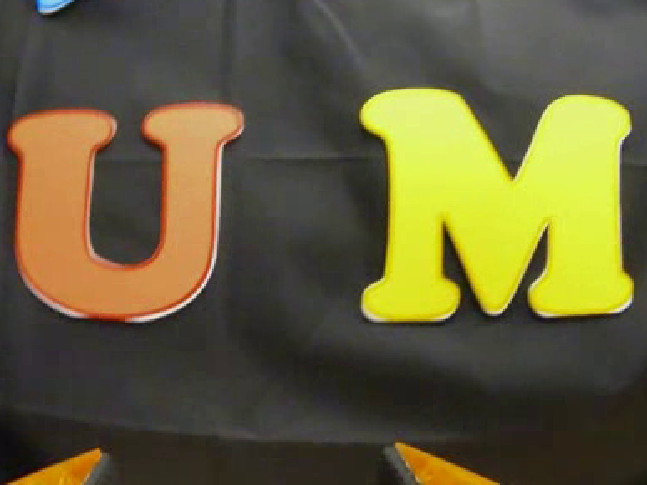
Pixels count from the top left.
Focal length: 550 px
How far is pixel (639, 158) from where the picture was taken? 59.7 cm
What is the distance between the camera and pixel (308, 479)? 59.9 cm
Checking: how far is pixel (646, 251) from my camera right now? 58.7 cm
Does the gap between the lens and pixel (179, 433) exceed 70 cm? Nope
Guess how far pixel (475, 228) is from the lens. 58.9 cm
Compute the depth of pixel (268, 342) in camera coordinates. 59.1 cm
Has pixel (206, 318) got more than 30 cm of space between it and the camera? Yep
